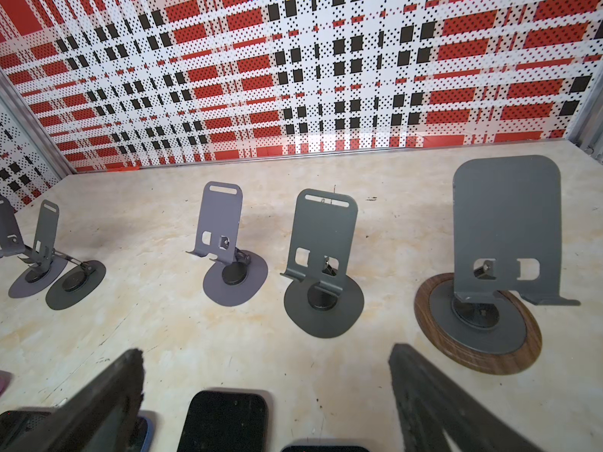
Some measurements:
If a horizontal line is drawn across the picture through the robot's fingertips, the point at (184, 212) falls above it.
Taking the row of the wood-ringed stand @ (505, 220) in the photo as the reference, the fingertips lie below it.
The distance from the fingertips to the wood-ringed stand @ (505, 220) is 8.0 in.
